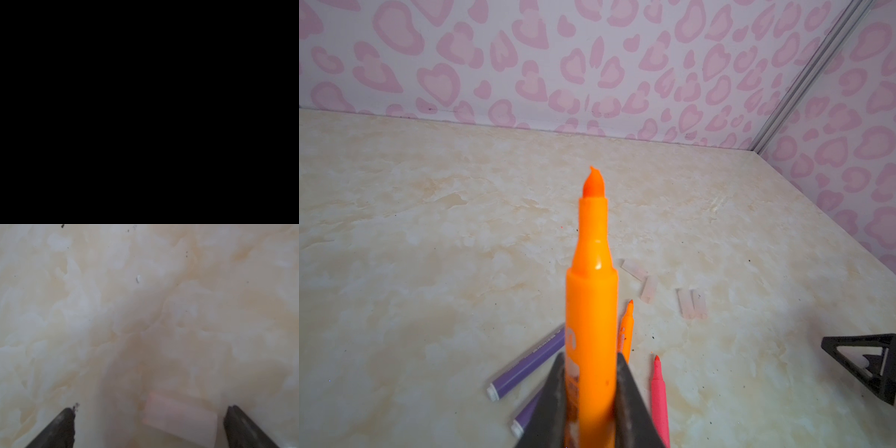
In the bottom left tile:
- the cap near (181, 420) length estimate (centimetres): 4.0
